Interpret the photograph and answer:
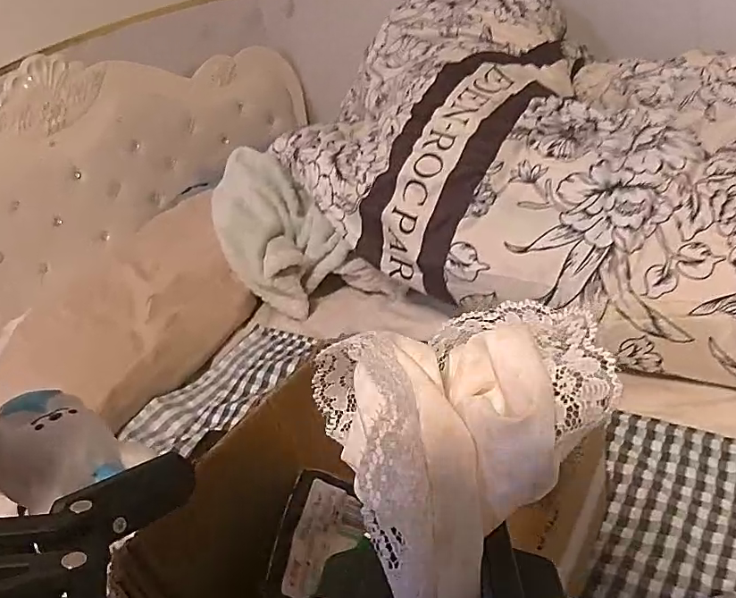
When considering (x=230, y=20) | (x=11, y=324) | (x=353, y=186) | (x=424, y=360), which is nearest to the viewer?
(x=424, y=360)

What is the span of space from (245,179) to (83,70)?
2.707 ft

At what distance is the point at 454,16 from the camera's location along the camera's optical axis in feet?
2.69

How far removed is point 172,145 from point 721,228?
1380mm

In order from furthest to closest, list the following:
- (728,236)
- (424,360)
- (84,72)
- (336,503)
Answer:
(84,72), (728,236), (336,503), (424,360)

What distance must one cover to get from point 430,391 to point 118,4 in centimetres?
171.3

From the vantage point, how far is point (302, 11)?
1.60 meters

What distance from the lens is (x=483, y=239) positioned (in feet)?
1.86

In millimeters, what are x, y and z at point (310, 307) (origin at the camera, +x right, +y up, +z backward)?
(-88, -11, -842)

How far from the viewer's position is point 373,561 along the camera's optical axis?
0.288 feet

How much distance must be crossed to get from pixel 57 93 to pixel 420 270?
1.18 metres

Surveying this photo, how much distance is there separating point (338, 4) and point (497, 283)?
1298 millimetres

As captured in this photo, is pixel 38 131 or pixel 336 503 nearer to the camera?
pixel 336 503

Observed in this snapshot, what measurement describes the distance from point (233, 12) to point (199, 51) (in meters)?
0.19

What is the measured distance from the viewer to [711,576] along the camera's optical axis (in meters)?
0.31

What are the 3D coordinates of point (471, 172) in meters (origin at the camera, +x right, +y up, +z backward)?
(0.109, 0.140, -0.585)

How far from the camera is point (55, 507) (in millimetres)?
133

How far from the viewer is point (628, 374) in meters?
0.53

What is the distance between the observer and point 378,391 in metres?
0.09

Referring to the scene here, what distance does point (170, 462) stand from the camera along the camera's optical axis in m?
0.17

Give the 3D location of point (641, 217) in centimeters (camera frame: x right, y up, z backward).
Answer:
(26.7, 8.7, -49.5)

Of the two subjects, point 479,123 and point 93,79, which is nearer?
point 479,123

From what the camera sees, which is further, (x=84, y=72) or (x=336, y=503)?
(x=84, y=72)
